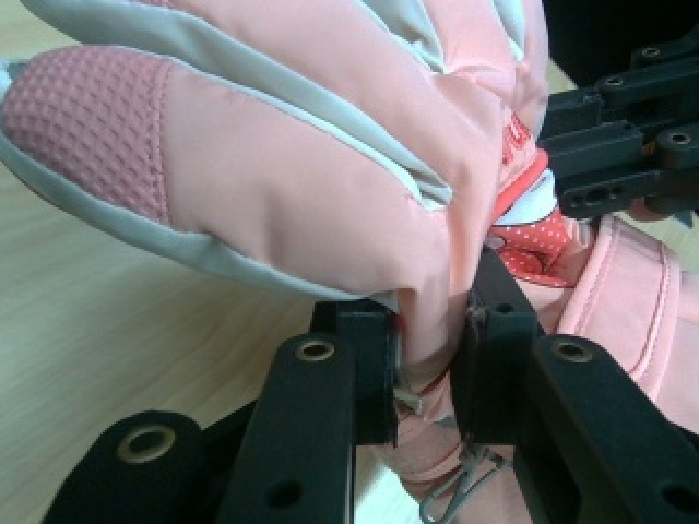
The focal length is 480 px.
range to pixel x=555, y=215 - 10.3 centimetres
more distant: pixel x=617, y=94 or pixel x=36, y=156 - Pixel x=617, y=94
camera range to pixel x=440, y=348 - 8.7 centimetres
